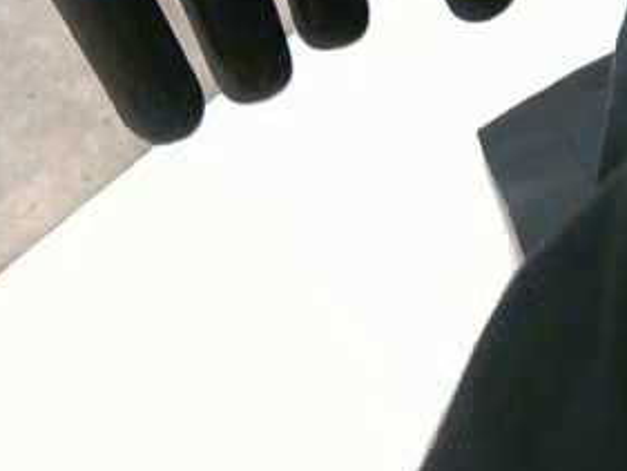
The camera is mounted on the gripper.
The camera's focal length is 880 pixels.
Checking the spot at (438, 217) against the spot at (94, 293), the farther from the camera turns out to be the spot at (94, 293).
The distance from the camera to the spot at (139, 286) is 49.9 centimetres.
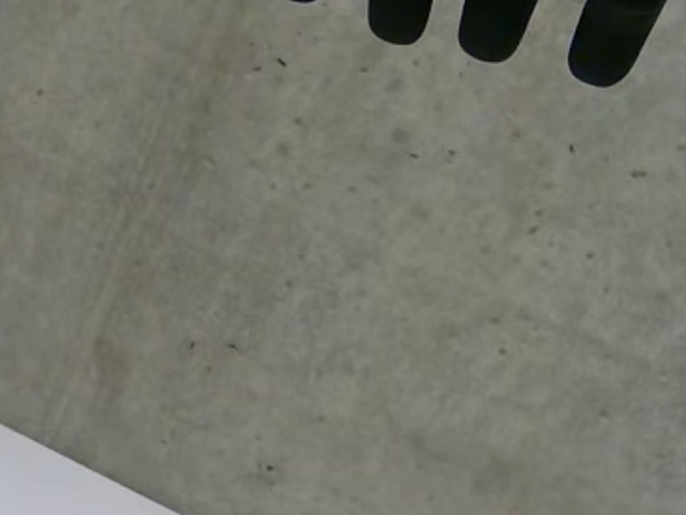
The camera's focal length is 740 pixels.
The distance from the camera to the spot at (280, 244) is 67.5 centimetres.
